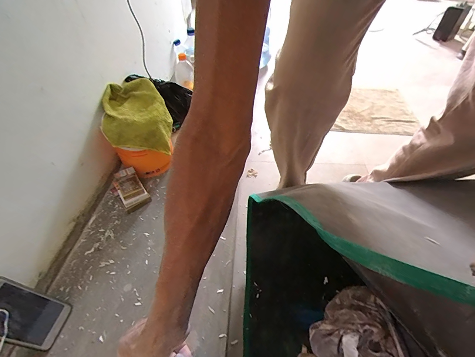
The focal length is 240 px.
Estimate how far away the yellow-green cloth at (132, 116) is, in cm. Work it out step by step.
Opposite edges: (139, 78), (139, 149)
Actual span ≈ 18.8 cm
Span in pixels = 149 - 78 = 71 px
Depth = focal length * actual span / span in pixels = 240 * 18.8 / 71 = 63.5 cm
